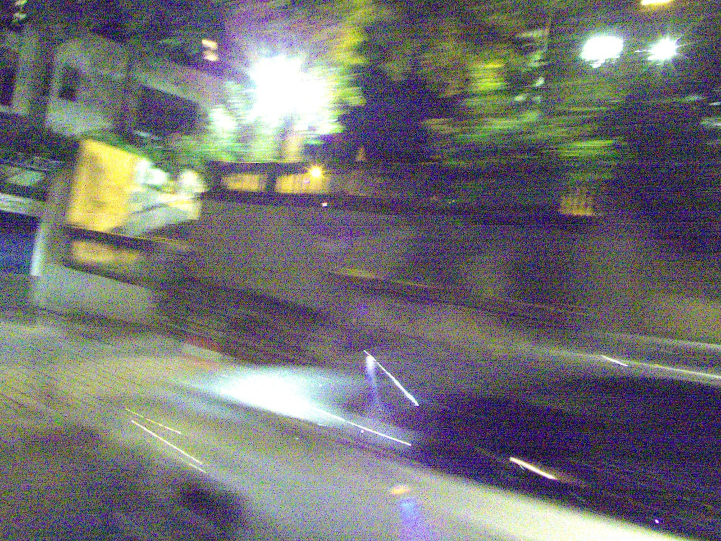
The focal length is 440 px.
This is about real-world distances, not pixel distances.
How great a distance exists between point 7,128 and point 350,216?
72.7 feet

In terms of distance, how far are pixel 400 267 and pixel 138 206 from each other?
29.2 feet

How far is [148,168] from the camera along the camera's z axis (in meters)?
13.9

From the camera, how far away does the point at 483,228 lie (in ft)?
29.1

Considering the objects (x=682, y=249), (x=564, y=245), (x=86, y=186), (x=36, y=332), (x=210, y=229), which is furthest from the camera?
(x=210, y=229)

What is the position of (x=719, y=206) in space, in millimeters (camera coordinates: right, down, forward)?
(3429, -584, 4491)

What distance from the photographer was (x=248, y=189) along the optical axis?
40.0 ft

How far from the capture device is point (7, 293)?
41.1ft

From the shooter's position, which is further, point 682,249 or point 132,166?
point 132,166

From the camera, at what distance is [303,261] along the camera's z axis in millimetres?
10836

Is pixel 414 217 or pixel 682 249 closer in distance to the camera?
pixel 682 249

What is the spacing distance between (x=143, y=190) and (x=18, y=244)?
8166 millimetres

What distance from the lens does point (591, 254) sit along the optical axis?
830 cm

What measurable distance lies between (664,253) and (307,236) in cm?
751

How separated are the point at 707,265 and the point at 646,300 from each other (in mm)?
623

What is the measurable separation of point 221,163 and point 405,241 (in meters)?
6.10

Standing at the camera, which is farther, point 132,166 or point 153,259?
point 132,166

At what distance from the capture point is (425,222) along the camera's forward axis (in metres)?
9.46

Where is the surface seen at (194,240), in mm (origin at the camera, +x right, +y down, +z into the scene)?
(-4881, -834, 12802)

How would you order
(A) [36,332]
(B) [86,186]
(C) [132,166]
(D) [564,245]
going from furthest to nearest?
1. (C) [132,166]
2. (B) [86,186]
3. (D) [564,245]
4. (A) [36,332]

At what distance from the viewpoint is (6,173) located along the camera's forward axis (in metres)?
15.4

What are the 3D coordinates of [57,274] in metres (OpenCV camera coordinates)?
(-7.16, 0.10, 10.11)

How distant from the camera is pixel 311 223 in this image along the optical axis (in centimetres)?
1059
